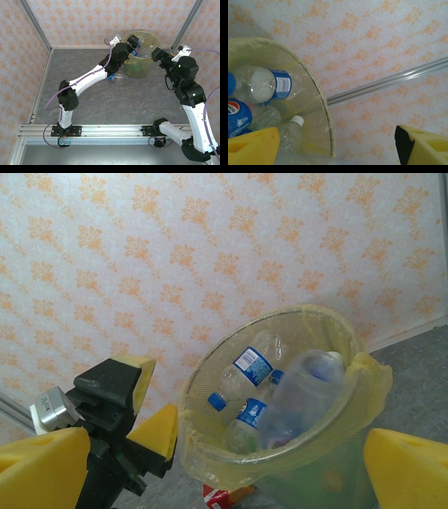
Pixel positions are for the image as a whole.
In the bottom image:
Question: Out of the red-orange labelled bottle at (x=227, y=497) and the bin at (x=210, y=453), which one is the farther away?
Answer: the red-orange labelled bottle

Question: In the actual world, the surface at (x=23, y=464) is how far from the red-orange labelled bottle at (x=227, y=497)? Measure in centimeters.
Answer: 54cm

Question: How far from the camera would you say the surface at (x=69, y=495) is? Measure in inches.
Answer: 3in

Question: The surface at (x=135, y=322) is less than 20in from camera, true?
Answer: nope

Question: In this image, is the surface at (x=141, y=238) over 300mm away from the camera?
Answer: yep

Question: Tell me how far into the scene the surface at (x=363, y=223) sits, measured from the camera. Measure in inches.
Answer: 21in

